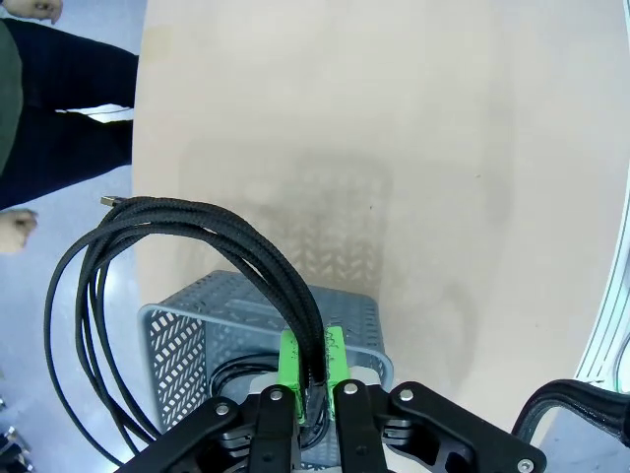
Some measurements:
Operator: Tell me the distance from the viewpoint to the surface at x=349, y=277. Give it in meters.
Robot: 0.379
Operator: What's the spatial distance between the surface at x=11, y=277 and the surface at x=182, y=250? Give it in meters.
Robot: 2.060
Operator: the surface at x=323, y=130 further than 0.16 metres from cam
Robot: yes
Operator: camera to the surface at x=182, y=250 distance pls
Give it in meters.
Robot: 0.402
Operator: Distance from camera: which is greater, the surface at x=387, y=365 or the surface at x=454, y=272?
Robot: surface at x=454, y=272
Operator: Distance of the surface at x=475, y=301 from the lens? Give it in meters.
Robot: 0.366
